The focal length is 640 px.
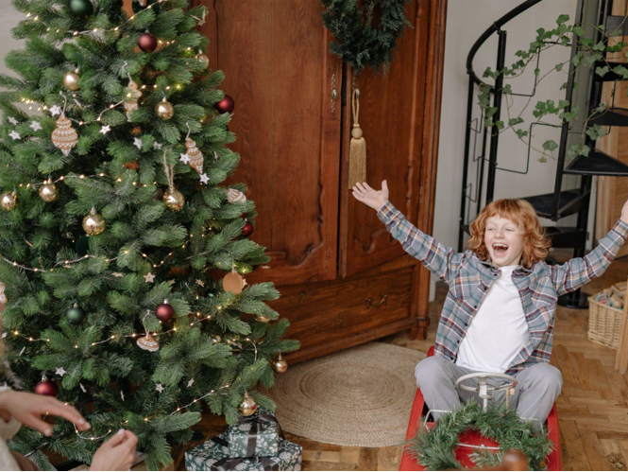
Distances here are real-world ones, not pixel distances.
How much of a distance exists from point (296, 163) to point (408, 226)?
559 mm

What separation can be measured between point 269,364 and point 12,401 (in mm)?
1004

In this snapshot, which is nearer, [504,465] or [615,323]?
[504,465]

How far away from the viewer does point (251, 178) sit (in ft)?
8.28

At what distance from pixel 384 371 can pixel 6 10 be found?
7.14 ft

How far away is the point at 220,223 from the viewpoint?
2092 millimetres

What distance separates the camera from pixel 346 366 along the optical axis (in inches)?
121

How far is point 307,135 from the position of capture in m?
2.60

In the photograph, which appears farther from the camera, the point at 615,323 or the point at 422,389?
the point at 615,323

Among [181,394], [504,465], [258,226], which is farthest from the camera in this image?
[258,226]

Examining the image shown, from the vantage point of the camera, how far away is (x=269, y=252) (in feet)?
8.67

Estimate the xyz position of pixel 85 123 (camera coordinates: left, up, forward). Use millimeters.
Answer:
(664, 326, 1868)

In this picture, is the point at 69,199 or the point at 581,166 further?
the point at 581,166

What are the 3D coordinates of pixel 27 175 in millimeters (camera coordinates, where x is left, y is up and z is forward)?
(819, 173, 1842)

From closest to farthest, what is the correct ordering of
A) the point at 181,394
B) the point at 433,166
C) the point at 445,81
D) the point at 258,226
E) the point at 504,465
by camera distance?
the point at 504,465 → the point at 181,394 → the point at 258,226 → the point at 433,166 → the point at 445,81

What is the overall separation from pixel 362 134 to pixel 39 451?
167 centimetres

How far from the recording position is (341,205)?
2769 mm

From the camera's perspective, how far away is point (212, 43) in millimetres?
2288

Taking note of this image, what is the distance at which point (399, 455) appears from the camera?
2.39 metres

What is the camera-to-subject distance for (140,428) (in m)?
1.96

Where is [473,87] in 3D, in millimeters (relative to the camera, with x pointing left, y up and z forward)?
(-975, 906, 3926)

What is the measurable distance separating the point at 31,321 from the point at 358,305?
158cm

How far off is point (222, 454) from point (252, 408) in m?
0.27
